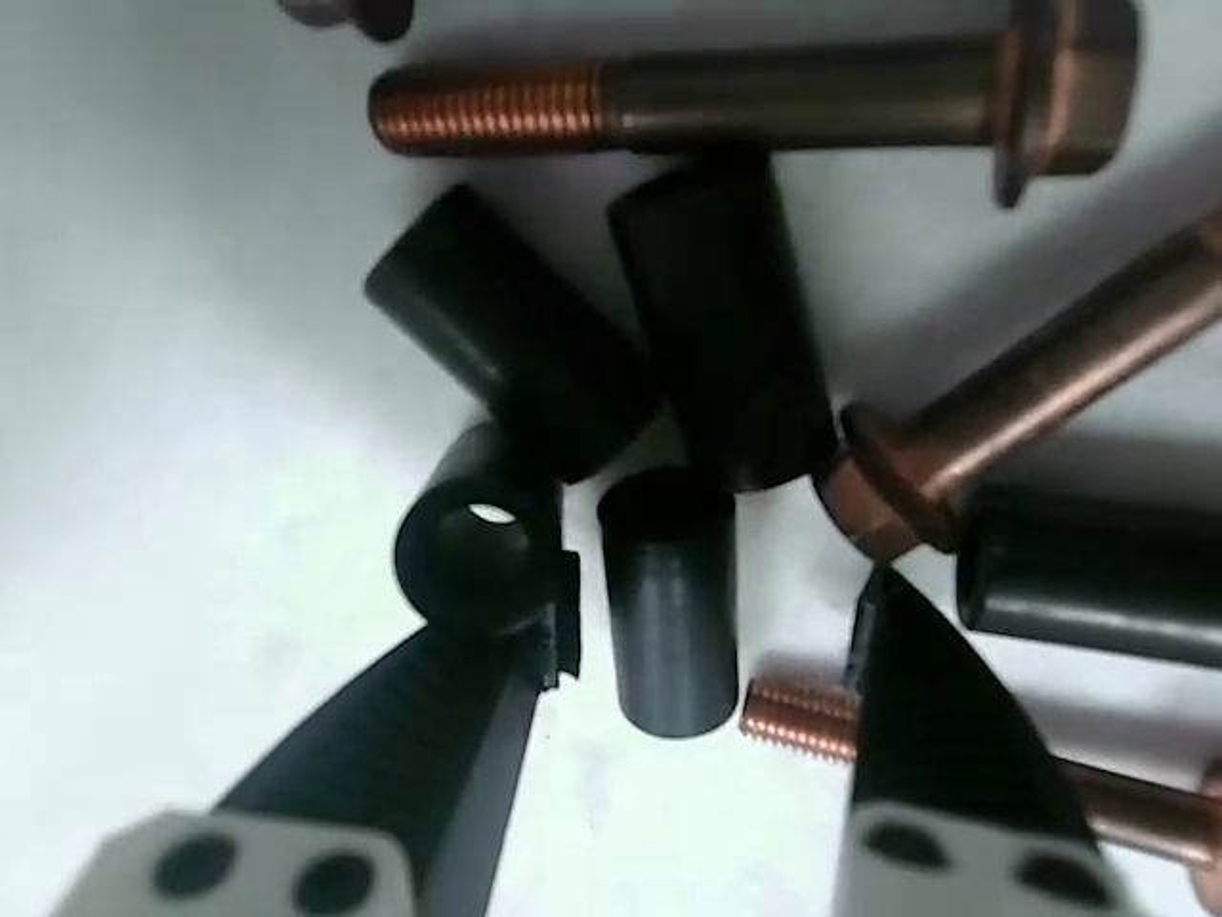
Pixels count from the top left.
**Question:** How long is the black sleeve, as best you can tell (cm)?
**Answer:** 3.8

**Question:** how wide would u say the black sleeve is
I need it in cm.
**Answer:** 1.6

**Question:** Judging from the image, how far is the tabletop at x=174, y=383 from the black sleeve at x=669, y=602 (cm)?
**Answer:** 7.9

